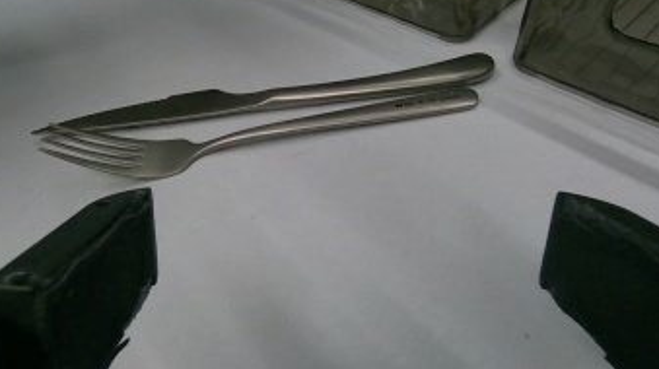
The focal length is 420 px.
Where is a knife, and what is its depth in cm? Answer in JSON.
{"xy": [467, 70], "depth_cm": 19.8}
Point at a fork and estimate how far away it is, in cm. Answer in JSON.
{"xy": [111, 154], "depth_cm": 20.4}
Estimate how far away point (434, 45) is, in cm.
22.2
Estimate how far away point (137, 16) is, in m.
0.296
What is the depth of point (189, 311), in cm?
14.7
